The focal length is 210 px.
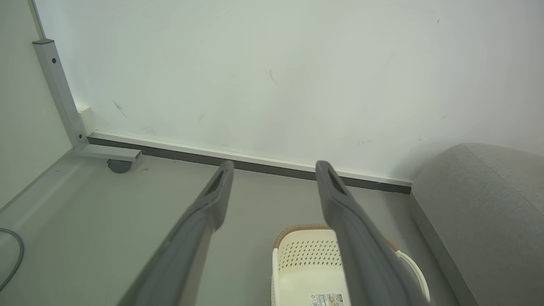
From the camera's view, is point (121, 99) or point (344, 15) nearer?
point (344, 15)

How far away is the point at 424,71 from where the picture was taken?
0.585m

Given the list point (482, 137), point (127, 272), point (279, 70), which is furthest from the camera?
point (482, 137)

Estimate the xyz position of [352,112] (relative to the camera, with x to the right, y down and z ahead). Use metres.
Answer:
(0.259, -0.160, 0.659)

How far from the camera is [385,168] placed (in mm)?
788

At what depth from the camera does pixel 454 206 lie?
545 mm

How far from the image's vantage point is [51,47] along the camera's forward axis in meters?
0.454

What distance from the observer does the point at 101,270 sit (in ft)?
1.468

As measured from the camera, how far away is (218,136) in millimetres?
709

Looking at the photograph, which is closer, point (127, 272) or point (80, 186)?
point (127, 272)

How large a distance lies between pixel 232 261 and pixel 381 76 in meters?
0.662

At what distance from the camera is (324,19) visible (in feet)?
1.691

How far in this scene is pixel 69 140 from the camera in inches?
22.67

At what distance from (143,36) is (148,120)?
0.821ft

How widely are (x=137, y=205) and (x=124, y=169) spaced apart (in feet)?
0.501

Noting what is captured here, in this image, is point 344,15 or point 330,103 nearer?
point 344,15

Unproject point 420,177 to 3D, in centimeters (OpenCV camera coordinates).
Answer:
(50.4, 5.2, 69.1)

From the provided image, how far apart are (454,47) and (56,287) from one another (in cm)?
114.5

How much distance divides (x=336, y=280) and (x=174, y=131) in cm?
67.4

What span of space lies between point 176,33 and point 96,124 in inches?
16.93

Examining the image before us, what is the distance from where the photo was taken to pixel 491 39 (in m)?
0.529

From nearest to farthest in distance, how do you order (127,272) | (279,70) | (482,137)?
(127,272) < (279,70) < (482,137)

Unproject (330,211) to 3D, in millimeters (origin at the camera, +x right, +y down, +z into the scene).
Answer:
(25, 22, 90)
